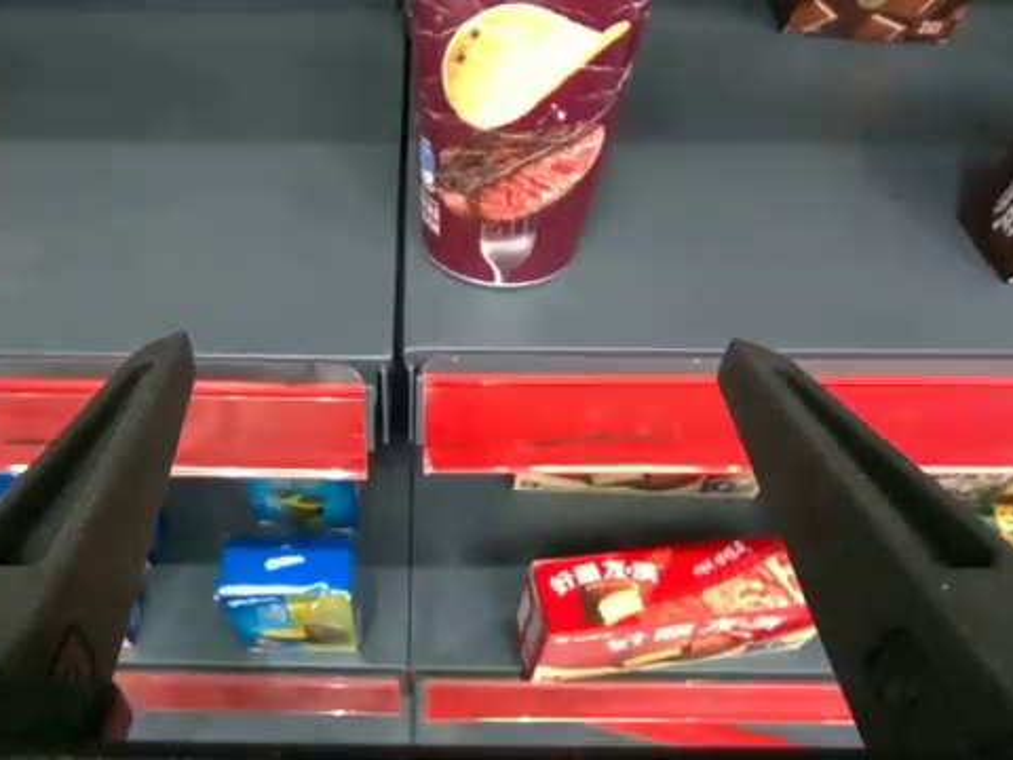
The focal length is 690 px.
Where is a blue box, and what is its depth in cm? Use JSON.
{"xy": [285, 579], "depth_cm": 47.9}
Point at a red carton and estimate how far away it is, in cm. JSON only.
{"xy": [623, 611], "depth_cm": 47.6}
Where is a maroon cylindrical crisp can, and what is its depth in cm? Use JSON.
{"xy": [522, 62], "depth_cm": 20.2}
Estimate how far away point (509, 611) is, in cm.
58.5
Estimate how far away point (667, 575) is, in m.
0.489
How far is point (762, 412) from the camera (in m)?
0.110
